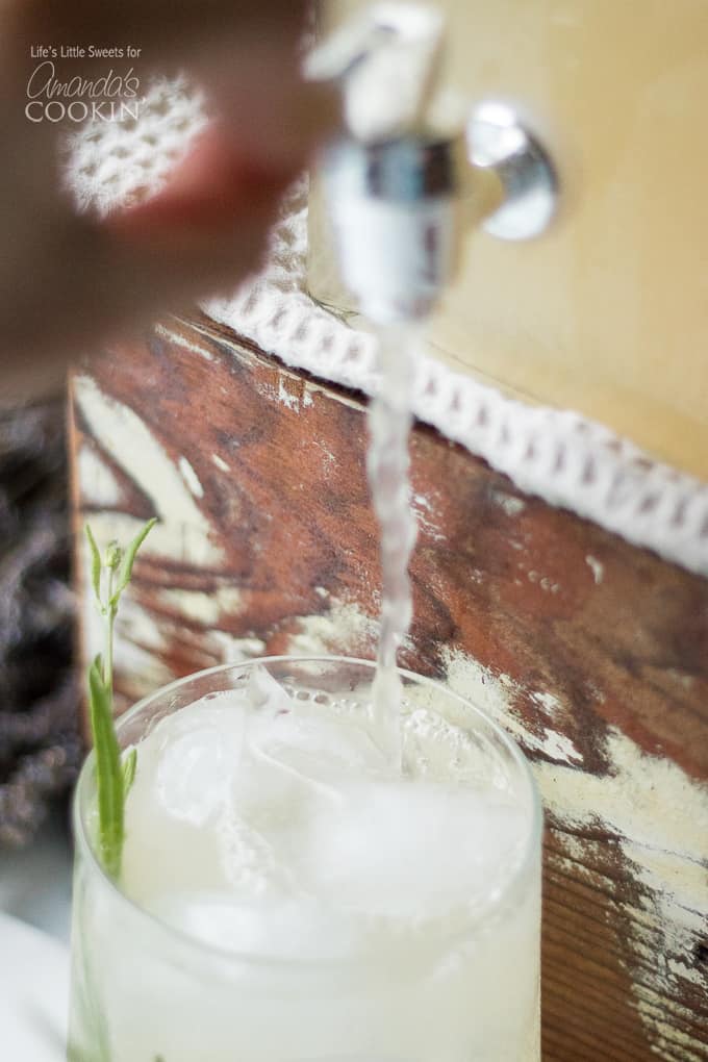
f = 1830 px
What is the Euclidean distance between the green herb sprig @ (x=102, y=701) and the stream of liquid @ (x=393, y=520)? Use a full sentence.
The real-world distance between the green herb sprig @ (x=102, y=701) and the stream of liquid @ (x=393, y=520) is approximately 6.9 cm.

Is the rim of glass nearer than 20 cm to the camera or not?
nope

depth from camera for the stream of liquid
Use a full sentence.
The camera sees the stream of liquid at a depth of 37.2 cm.

How far does the chrome fixture base lie from the point of view of this shot? Use a full sentence.
From where the picture was taken, the chrome fixture base is about 33.0 cm away.

Which is nearest the camera out of point (x=429, y=465) and point (x=640, y=288)? Use a full sentence.
Of point (x=429, y=465) and point (x=640, y=288), the lower depth value goes to point (x=640, y=288).

Answer this for the image: the green herb sprig closer to the camera than point (x=322, y=534)?
yep

